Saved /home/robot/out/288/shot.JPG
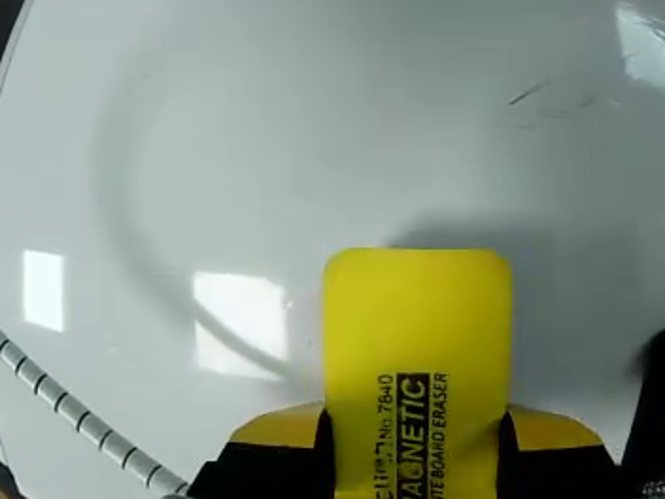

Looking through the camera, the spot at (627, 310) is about 4.8 in away.
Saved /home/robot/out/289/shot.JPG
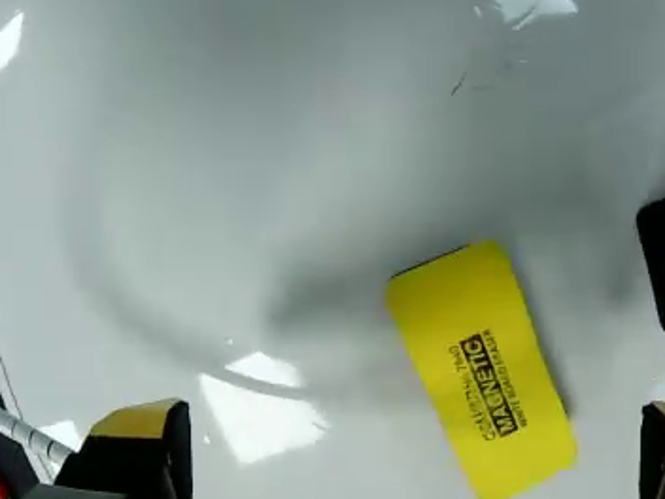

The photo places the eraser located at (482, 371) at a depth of 5.6 in.
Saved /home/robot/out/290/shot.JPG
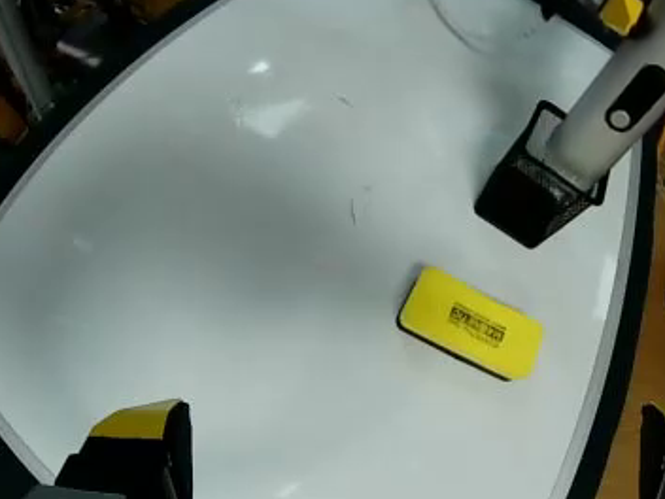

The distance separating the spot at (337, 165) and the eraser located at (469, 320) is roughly 6.9 in.
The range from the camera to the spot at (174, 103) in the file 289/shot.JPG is 7.3 in.
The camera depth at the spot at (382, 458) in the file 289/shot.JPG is 6.6 in.
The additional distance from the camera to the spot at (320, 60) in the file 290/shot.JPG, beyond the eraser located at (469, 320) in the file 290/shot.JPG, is 4.8 in.
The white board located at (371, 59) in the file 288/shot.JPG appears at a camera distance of 5.6 in.
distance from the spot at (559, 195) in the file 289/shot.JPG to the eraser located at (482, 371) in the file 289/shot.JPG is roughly 3.5 in
